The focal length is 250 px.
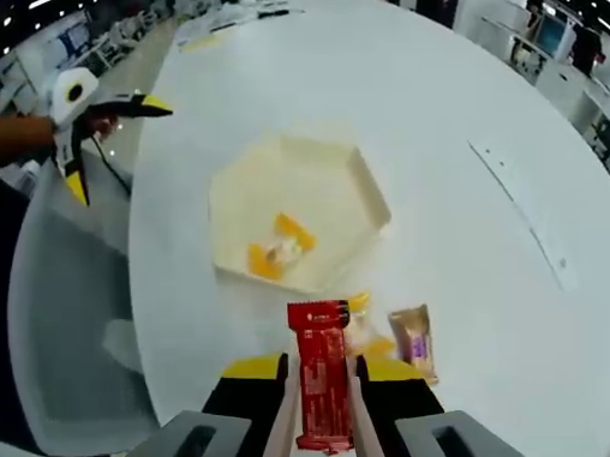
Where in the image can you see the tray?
[299, 200]

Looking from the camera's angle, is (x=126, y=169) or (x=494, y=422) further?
(x=126, y=169)

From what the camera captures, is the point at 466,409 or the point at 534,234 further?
the point at 534,234

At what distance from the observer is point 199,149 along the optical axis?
0.40 meters

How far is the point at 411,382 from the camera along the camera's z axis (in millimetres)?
73

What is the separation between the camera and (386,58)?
0.53 metres

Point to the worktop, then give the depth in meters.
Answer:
(473, 110), 0.413 meters

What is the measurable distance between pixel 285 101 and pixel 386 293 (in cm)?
38.1

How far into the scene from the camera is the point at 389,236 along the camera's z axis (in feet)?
0.95

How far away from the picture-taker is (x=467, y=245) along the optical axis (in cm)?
27.6

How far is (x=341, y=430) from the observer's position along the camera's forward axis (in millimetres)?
93

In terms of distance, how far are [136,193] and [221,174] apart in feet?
0.62

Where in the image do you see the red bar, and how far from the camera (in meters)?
[321,374], 0.119 meters

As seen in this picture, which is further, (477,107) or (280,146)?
(477,107)

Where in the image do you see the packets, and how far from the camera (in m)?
[411,341], 0.216 m

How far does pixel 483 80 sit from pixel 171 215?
0.80 meters

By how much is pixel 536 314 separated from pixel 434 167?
26.4 cm

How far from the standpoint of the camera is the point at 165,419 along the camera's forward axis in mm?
203

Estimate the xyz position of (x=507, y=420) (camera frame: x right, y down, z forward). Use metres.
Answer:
(0.236, 0.226, 0.160)

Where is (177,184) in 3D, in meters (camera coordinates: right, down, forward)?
(-0.202, -0.072, 0.363)

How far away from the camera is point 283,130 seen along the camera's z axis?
395 millimetres
